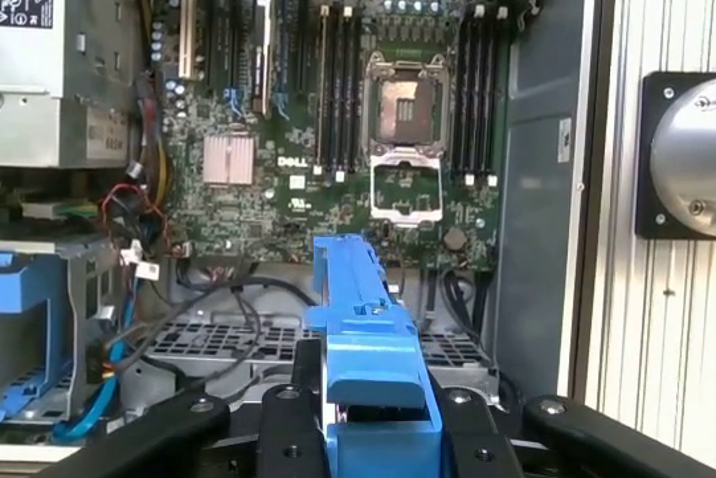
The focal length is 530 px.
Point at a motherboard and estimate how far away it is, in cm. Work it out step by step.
Pixel: (332, 74)
Endpoints: (164, 89), (503, 104)
Apparent size = sqrt((503 - 164)**2 + (104 - 89)**2) = 339 px
Actual size ~ 30.9 cm
Distance from the camera = focal length * actual size / apparent size = 530 * 30.9 / 339 = 48.3 cm
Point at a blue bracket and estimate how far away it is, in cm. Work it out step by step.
Pixel: (376, 371)
Endpoints: (326, 374), (423, 358)
Apparent size = sqrt((423 - 326)**2 + (374 - 358)**2) = 98 px
Actual size ~ 2.1 cm
Distance from the camera = focal length * actual size / apparent size = 530 * 2.1 / 98 = 11.4 cm
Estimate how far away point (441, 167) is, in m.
0.483
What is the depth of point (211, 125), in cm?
48.2
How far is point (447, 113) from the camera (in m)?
0.479
